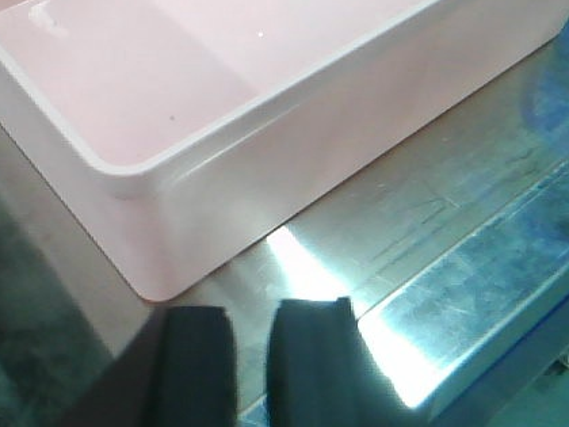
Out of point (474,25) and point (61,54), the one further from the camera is point (61,54).
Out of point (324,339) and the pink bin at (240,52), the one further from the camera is the pink bin at (240,52).
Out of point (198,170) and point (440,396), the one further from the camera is point (440,396).
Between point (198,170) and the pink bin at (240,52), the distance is 17.1 centimetres.
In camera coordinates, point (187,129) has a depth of 33.4 centimetres.
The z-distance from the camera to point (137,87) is 34.9 centimetres.
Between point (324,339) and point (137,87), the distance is 27.8 centimetres.
